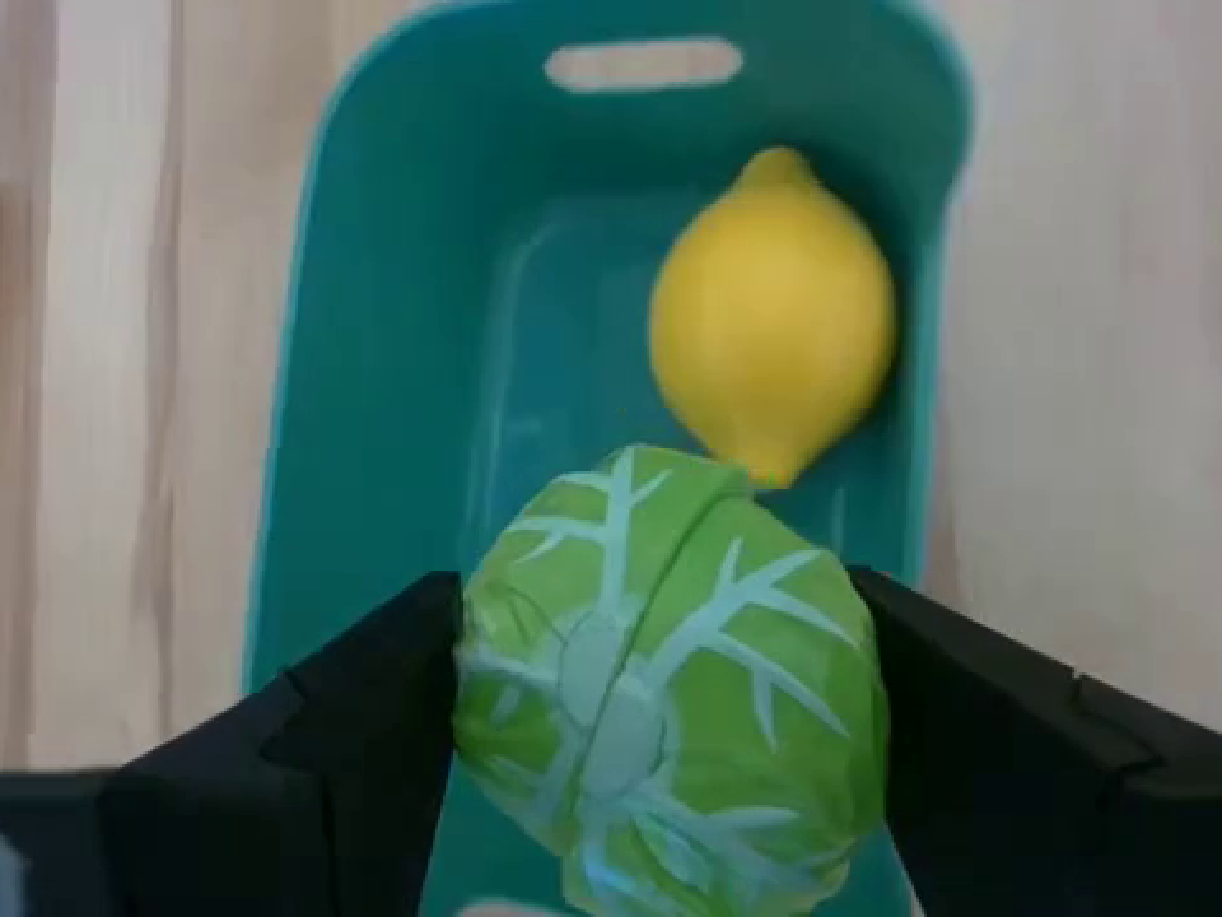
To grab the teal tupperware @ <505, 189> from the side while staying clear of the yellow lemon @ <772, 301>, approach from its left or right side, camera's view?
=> left
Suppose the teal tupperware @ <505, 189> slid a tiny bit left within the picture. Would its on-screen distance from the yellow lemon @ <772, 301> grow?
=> yes
